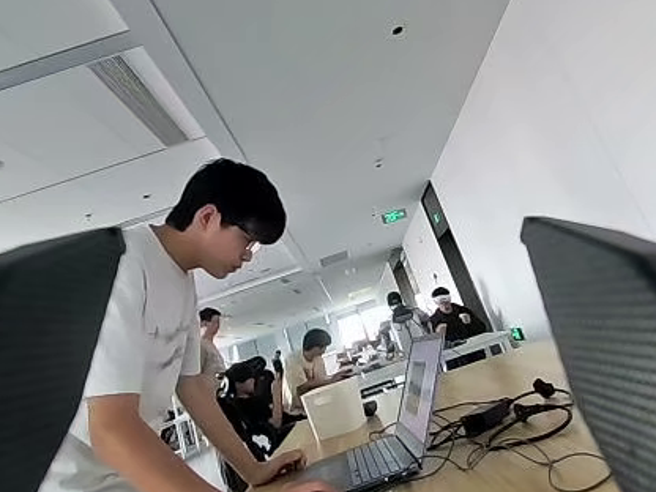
Q: Give me the depth of the point at column 95, row 38. Roughly is fine.
A: approx. 146 centimetres
Q: Give me the depth of the point at column 611, row 354. Roughly is fine.
A: approx. 7 centimetres
Q: Give me the depth of the point at column 518, row 477. Roughly is fine.
A: approx. 74 centimetres
Q: Give me the depth of the point at column 40, row 413. Roughly is fine.
A: approx. 7 centimetres
